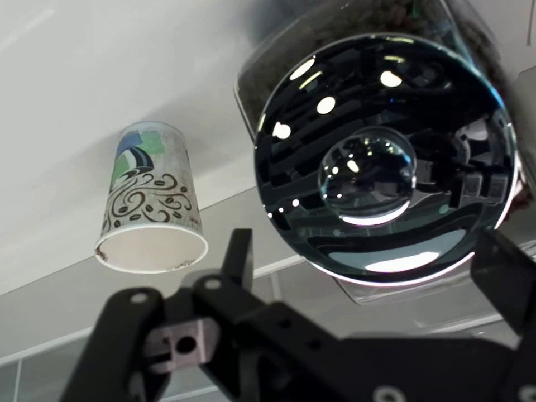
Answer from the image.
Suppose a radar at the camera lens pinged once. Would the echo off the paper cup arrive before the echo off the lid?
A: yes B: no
B
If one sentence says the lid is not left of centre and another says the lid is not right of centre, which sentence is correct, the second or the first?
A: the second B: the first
B
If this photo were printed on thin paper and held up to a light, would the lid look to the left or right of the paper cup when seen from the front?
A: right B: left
A
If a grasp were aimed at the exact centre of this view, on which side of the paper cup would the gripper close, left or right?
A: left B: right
B
